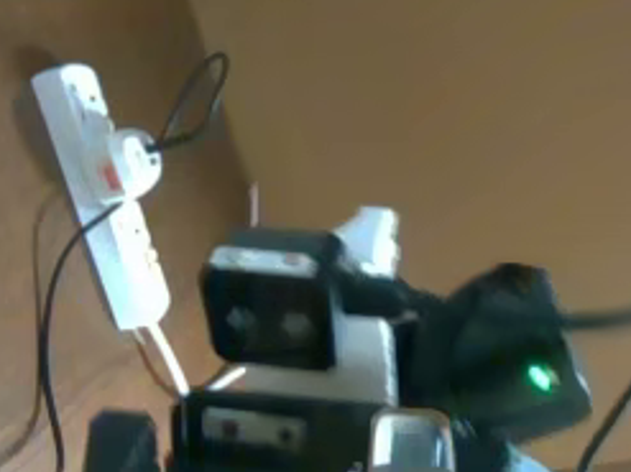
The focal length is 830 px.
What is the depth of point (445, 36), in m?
0.957
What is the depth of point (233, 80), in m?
1.006
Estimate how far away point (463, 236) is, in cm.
101.2
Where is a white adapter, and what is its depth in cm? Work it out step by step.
Location: (111, 164)
Edges: (77, 65), (162, 316)
Size in pixels = sqrt((162 - 77)**2 + (316 - 65)**2) = 265 px
Physical size ~ 20.6 cm
Depth = focal length * physical size / size in pixels = 830 * 20.6 / 265 = 64.5 cm
